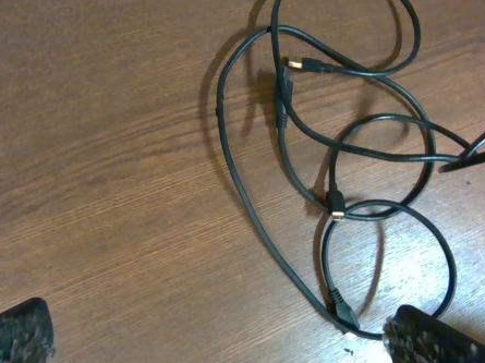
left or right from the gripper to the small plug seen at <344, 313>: Right
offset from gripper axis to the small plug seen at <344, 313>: 4 inches to the right / 6 inches down
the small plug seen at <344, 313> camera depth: 12 inches
